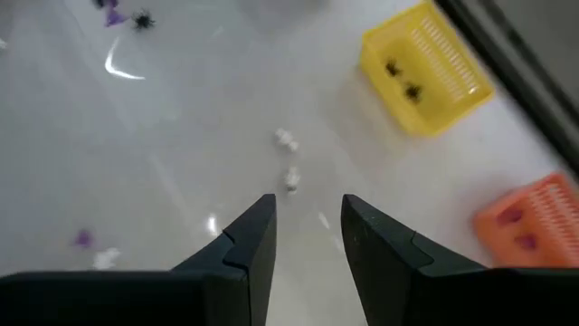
Q: Which side of the black spider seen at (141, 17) do I nudge, left or right, so it ends up farther from the middle of the image?
A: right
Q: Which image direction, left or right, takes a centred tool toward the black spider?
A: left
Q: If the image were cropped to keep only x < width / 2, would the yellow basket seen at (431, 82) be cut out?
A: yes
